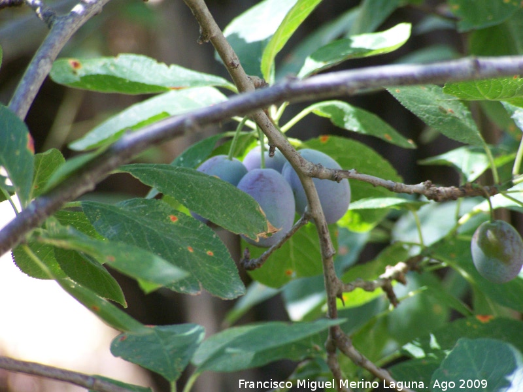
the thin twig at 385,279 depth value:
32.3 centimetres
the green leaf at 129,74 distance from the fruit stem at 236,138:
5.1 centimetres
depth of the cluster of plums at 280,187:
28.3 centimetres
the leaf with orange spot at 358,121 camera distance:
32.9 centimetres
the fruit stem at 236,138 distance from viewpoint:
30.5 centimetres
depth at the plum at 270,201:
28.1 centimetres
